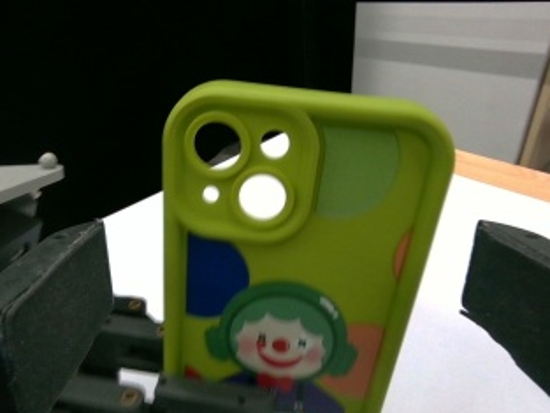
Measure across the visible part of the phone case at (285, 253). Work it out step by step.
Physical span ≈ 7.7 cm
Edge pixels: (164, 240), (423, 268)
Span in the image = √((423 - 164)² + (268 - 240)²) = 261 px
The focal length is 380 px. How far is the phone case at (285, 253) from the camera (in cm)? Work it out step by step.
Depth = focal length × physical span / span in the image = 380 × 7.7 / 261 = 11.2 cm
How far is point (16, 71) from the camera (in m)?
0.871
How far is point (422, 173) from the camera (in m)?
0.101
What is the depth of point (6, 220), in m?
0.142
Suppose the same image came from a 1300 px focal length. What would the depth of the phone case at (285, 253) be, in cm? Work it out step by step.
Depth = focal length × physical span / span in the image = 1300 × 7.7 / 261 = 38.4 cm
